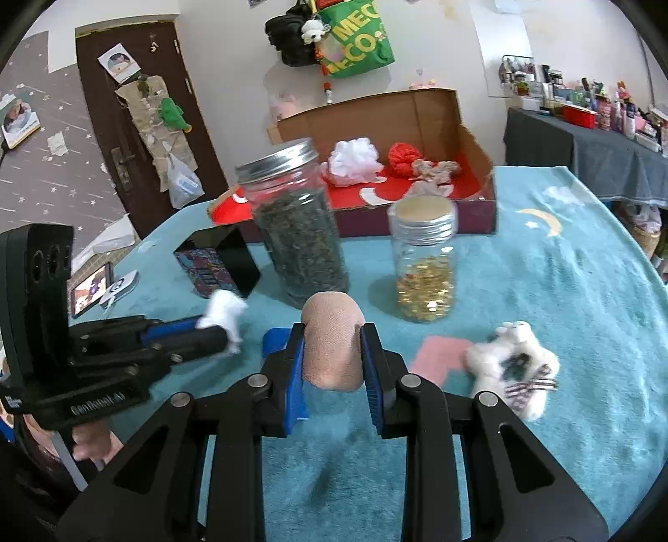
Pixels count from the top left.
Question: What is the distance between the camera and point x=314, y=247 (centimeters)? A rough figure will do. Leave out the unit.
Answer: 18

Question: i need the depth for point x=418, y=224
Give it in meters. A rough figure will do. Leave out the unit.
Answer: 0.13

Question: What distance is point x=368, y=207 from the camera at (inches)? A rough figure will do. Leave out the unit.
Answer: 10

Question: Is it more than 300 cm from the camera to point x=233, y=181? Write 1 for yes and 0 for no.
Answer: 0

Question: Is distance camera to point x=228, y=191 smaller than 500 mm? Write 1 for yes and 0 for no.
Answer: 1

